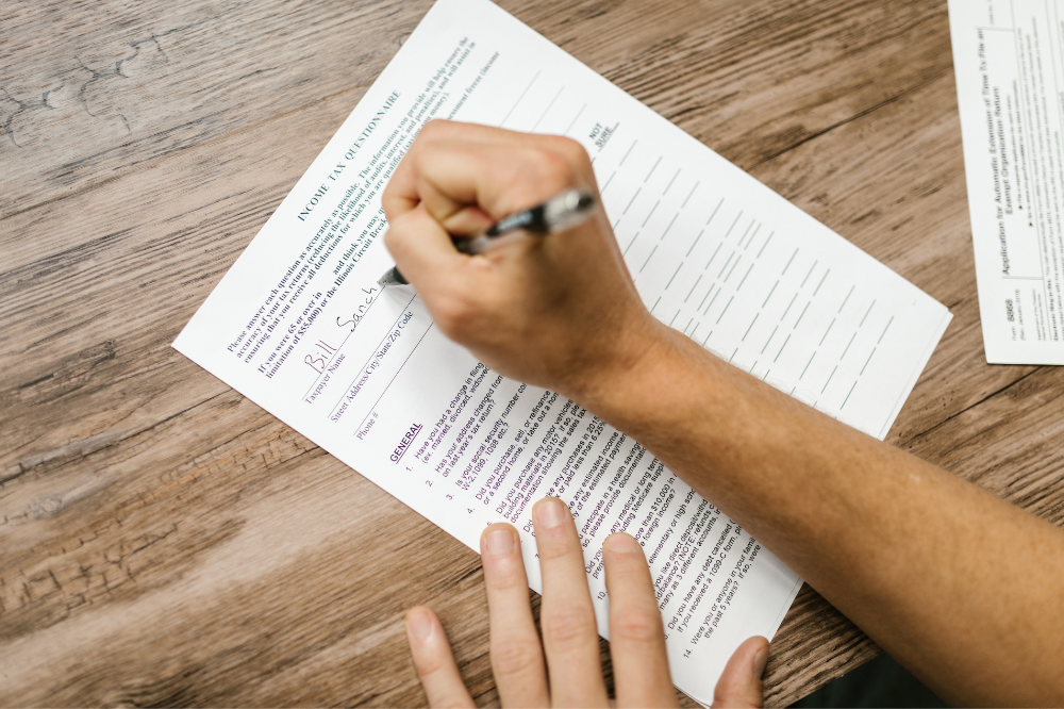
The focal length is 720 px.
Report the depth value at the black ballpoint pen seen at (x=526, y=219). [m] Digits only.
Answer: 0.327
